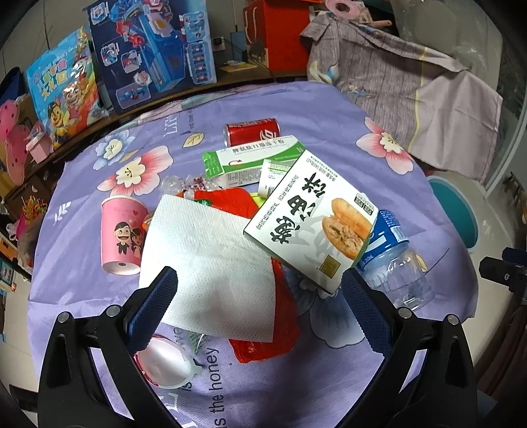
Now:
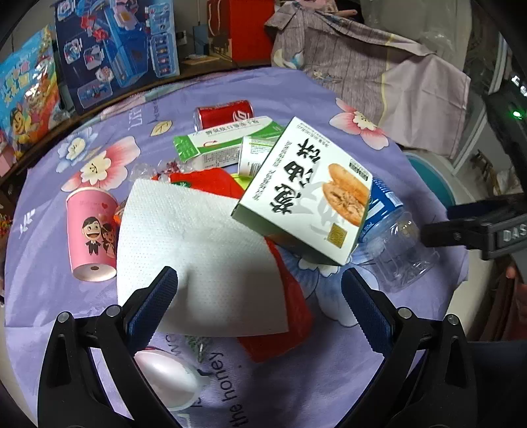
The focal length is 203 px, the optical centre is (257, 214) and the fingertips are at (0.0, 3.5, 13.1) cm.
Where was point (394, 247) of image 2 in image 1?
[395, 279]
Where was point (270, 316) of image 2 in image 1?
[259, 327]
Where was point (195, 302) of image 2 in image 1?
[199, 306]
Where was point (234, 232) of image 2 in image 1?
[243, 250]
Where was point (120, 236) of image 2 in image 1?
[146, 242]
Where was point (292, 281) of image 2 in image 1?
[287, 300]
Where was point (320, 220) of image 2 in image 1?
[315, 251]
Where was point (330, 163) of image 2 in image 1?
[334, 197]
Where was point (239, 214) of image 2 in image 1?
[247, 236]
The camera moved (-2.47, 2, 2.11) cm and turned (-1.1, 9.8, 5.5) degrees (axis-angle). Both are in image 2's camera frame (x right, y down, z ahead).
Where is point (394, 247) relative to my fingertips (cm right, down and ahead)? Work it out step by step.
In image 1: (395, 279)
Lens distortion: too large to triangulate
Depth ≈ 20.7 cm
Right of the camera ≈ 16.9 cm
Down from the camera ≈ 4.2 cm
Offset = (right, down, depth) − fingertips = (16.9, 4.2, 20.7) − (0.0, 3.5, 13.1) = (16.9, 0.7, 7.6) cm
Between the fingers? no
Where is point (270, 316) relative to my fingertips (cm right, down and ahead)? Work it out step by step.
In image 1: (259, 327)
Lens distortion: significant, but it mostly cancels in the depth
With the camera's turn undone = (259, 327) rotated by (1.1, -9.8, -5.5) degrees = (235, 324)
Shift in x = 235 − 270 = -35 px
Pixels from centre = 235 − 257 = -22 px
Depth = (focal length × move right − pixels from centre × move ahead) ÷ shift = (203 × (-2.47) − (-22) × 2.11) ÷ (-35) = (-501.41 − (-46.42)) ÷ (-35) = -454.99 ÷ (-35) = 13.0 cm
Right of the camera ≈ 0.9 cm
Down from the camera ≈ 7.2 cm
Offset = (right, down, depth) − fingertips = (0.9, 7.2, 13.0) − (0.0, 3.5, 13.1) = (0.9, 3.7, -0.1) cm
Between the fingers? no
